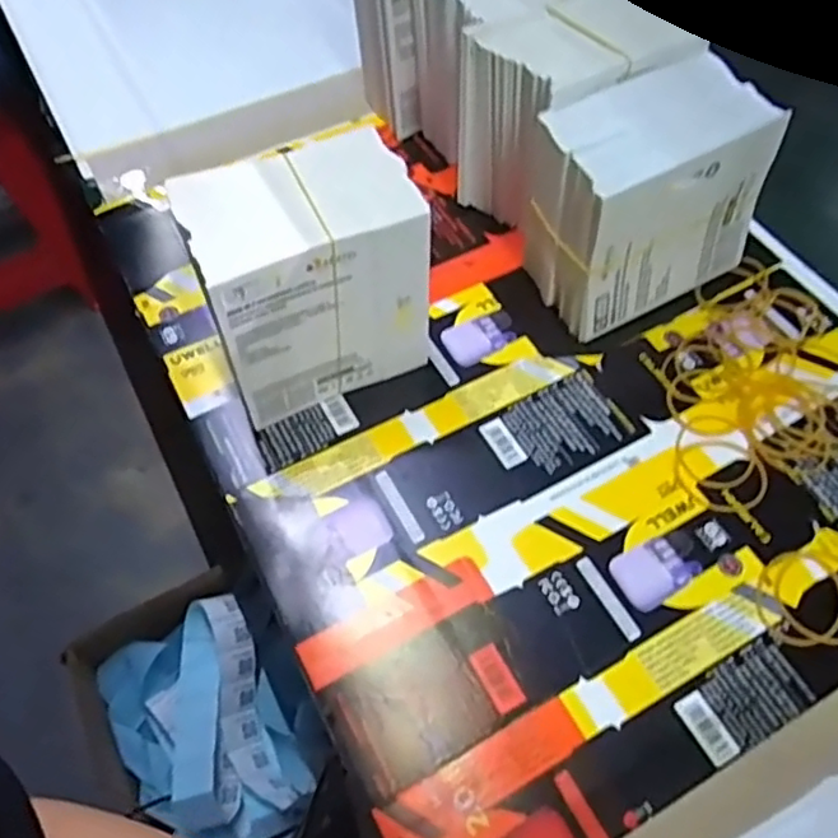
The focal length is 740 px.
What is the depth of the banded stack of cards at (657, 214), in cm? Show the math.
Opposite edges: (524, 248), (790, 115)
Real size ≈ 17.8 cm
Size in pixels = sqrt((790 - 524)^2 + (248 - 115)^2) = 297 px
Depth = focal length * real size / size in pixels = 740 * 17.8 / 297 = 44.4 cm
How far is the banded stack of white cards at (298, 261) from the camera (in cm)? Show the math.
Opposite edges: (275, 154), (365, 388)
Real size ≈ 13.6 cm
Size in pixels = sqrt((365 - 275)^2 + (388 - 154)^2) = 251 px
Depth = focal length * real size / size in pixels = 740 * 13.6 / 251 = 40.1 cm
